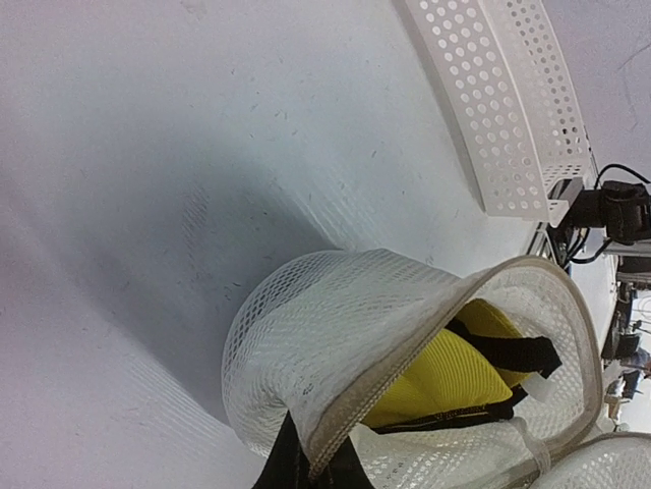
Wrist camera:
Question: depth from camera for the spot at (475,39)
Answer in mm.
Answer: 260

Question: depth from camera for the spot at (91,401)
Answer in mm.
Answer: 171

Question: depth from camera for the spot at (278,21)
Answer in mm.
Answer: 230

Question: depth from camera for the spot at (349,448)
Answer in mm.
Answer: 68

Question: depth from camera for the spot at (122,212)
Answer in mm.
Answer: 184

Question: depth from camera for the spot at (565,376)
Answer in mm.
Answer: 147

